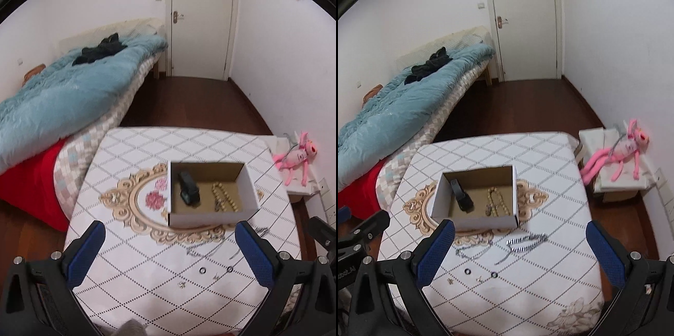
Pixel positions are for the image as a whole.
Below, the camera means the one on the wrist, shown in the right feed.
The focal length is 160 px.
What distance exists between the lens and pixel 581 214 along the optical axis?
31.0cm

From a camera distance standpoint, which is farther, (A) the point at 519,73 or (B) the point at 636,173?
(A) the point at 519,73

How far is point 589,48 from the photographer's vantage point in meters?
0.958

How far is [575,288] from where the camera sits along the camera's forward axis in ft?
0.694

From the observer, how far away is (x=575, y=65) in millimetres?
1397

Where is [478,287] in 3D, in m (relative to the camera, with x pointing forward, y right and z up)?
(0.242, -0.059, -0.229)

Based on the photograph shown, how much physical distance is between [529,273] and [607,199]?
61.2 centimetres

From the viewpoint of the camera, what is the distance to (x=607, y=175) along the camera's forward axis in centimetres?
63.2

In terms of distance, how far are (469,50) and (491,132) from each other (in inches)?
38.48

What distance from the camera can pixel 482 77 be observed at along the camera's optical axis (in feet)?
6.663

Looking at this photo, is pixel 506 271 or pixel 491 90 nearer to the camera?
pixel 506 271

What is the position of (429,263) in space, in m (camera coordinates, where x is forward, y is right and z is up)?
(0.068, -0.043, -0.051)

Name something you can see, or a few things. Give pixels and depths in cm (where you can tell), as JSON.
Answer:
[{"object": "open cardboard box", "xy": [484, 222], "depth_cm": 29.2}, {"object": "beaded bracelet", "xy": [498, 201]}, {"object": "black watch", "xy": [462, 198], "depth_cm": 33.4}, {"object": "patterned table", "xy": [547, 181], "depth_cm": 38.2}, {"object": "pink plush toy", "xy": [622, 152], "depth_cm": 64.6}, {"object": "thin chain", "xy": [472, 248]}]

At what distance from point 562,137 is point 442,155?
396mm

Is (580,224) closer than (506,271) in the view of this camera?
No

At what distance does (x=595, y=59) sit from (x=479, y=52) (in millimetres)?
1090

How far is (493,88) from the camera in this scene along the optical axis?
77.85 inches

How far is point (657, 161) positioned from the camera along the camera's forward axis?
19.40 inches
